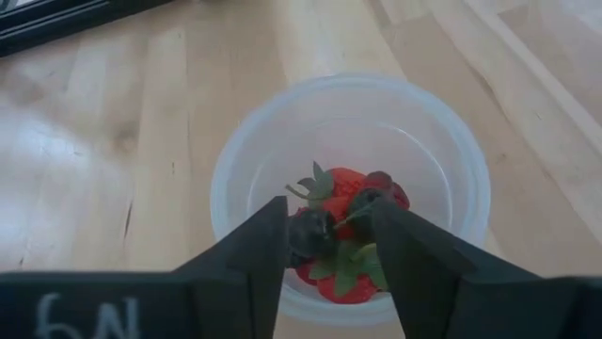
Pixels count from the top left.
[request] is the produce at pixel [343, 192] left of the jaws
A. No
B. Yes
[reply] A.
